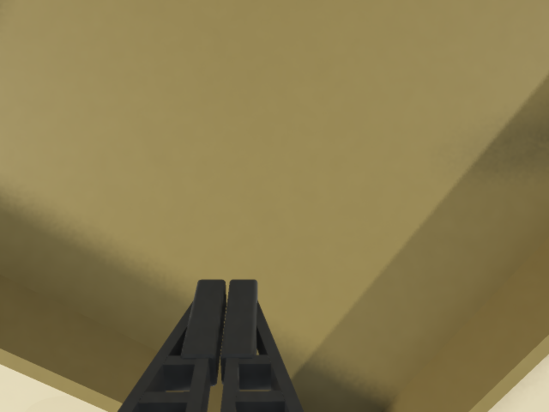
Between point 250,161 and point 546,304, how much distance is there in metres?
0.118

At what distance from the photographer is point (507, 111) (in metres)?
0.171

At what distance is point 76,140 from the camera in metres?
0.169

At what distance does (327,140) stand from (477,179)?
5.9cm

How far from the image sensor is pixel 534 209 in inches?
7.31

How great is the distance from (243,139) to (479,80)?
3.29 inches

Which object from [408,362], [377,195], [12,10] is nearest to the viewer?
[12,10]

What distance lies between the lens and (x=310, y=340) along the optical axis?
0.673 ft

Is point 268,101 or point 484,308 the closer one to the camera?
point 268,101

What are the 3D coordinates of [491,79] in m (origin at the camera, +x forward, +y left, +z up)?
(0.166, -0.074, 0.043)

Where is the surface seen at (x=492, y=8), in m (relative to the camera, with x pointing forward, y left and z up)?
(0.158, -0.071, 0.064)

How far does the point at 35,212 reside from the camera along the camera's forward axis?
0.586 ft

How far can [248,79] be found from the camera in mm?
163

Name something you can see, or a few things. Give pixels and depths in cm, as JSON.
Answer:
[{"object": "tray", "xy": [280, 187], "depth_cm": 17.8}]

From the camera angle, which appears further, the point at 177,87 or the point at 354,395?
the point at 354,395

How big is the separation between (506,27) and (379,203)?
0.238 feet

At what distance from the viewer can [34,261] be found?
18.6 cm

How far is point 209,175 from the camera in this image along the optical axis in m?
0.176
